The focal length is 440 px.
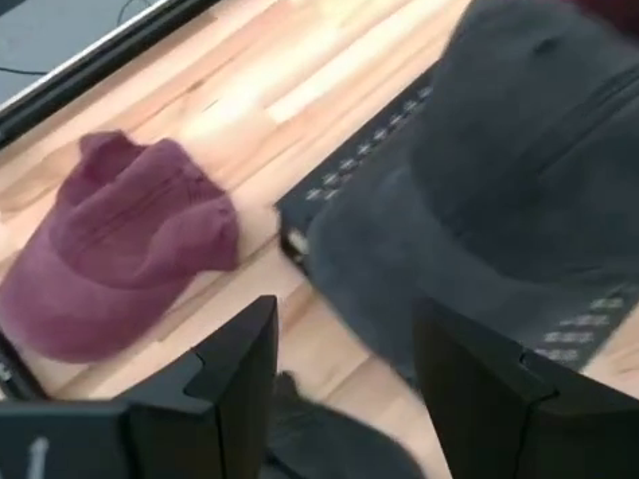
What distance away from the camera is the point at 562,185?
0.192m

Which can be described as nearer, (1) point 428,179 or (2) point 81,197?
(1) point 428,179

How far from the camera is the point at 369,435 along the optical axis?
1.266ft

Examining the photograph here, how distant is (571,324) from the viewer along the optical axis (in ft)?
0.951

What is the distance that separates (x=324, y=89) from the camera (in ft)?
1.507

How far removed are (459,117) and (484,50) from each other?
0.031 meters

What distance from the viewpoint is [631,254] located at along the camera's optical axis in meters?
0.195

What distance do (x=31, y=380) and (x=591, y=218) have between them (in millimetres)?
432

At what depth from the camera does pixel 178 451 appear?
0.146 feet

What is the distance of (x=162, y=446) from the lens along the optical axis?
0.041 metres

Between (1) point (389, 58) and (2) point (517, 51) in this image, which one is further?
(1) point (389, 58)

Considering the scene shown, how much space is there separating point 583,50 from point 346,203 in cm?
13.6

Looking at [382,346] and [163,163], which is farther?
[163,163]

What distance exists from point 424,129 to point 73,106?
1.205ft

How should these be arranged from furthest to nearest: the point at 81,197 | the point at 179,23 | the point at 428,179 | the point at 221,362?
the point at 179,23 → the point at 81,197 → the point at 428,179 → the point at 221,362

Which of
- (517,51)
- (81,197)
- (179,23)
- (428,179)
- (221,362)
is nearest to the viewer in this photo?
(221,362)

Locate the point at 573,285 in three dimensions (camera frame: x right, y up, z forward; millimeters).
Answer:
(131, -24, 227)

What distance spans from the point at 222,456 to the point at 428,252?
193 mm

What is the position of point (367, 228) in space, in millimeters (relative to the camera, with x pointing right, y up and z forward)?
(27, 6, 250)

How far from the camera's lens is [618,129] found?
176mm

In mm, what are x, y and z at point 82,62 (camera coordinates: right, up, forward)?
(-235, 176, 424)

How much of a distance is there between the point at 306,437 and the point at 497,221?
250 mm

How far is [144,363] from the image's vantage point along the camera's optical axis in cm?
38.9
